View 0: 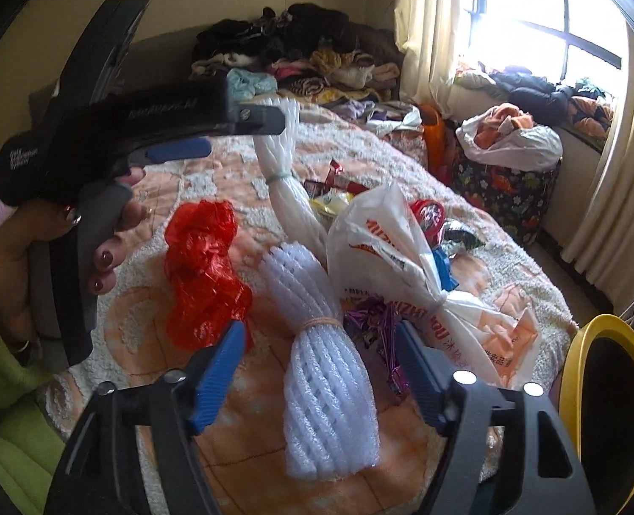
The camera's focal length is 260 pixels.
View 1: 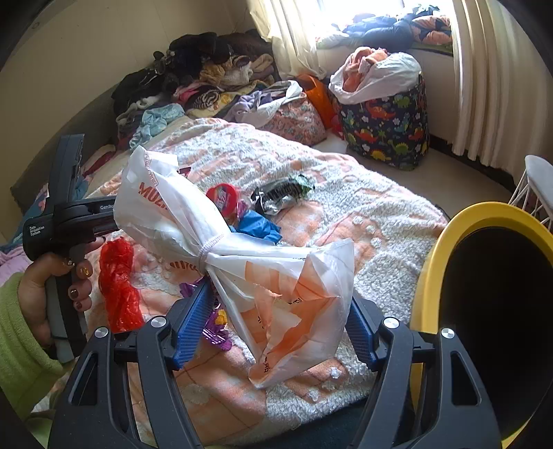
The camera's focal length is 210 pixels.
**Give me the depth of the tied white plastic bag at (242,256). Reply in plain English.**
The tied white plastic bag at (242,256) sits about 0.104 m away.

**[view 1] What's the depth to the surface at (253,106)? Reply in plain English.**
Close to 1.158 m.

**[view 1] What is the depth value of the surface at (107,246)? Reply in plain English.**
I'd estimate 0.222 m.

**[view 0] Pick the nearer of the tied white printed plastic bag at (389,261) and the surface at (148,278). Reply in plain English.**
The tied white printed plastic bag at (389,261) sits closer.

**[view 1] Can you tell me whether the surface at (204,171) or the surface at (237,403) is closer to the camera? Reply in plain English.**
The surface at (237,403) is the nearer one.

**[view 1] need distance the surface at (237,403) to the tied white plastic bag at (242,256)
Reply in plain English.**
0.129 m

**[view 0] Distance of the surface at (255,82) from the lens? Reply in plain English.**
Looks like 1.127 m.

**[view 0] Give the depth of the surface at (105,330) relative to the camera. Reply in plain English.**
Approximately 0.154 m.

